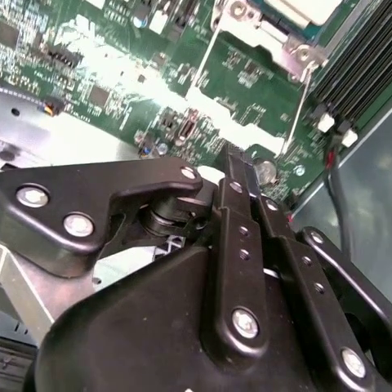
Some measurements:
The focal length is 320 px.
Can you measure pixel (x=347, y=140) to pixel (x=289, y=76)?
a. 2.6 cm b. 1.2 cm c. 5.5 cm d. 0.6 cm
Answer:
c.
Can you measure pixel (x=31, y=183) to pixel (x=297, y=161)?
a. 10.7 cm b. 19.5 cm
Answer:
b.
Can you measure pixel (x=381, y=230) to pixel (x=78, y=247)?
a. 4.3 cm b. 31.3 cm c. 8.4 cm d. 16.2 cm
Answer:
d.
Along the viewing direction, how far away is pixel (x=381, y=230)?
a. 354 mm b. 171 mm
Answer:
b.
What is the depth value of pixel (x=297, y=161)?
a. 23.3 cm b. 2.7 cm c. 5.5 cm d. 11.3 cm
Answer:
a.
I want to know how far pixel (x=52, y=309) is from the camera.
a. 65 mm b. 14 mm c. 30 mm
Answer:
a.
